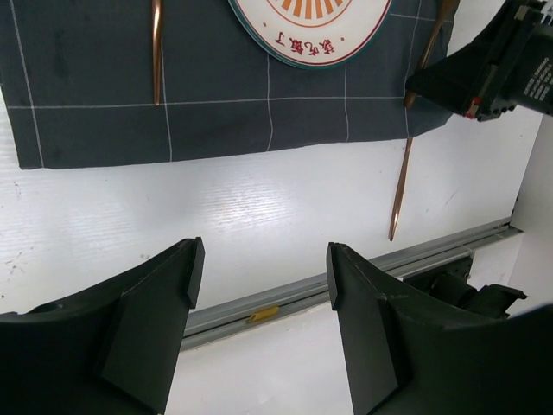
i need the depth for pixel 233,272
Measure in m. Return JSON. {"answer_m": 0.393}
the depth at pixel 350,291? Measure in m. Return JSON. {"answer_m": 0.114}
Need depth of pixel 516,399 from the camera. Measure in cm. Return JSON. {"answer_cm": 4.1}
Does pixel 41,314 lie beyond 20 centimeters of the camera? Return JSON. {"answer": false}
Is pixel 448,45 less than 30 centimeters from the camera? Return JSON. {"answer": false}
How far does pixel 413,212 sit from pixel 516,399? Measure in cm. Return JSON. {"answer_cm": 51.6}
